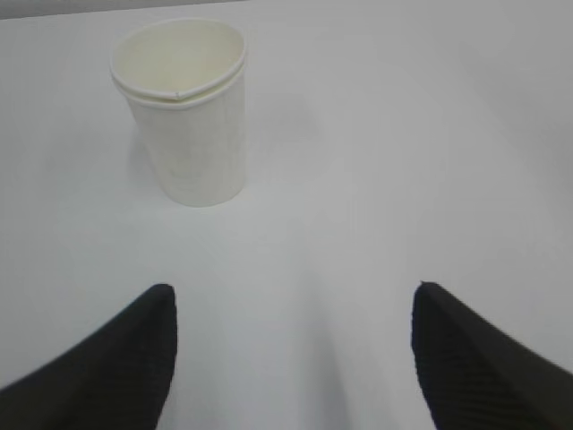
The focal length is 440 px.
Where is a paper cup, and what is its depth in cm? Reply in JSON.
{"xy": [183, 112], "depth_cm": 20.2}
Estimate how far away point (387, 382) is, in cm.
19.3
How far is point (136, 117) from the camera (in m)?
0.215
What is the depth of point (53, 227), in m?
0.253
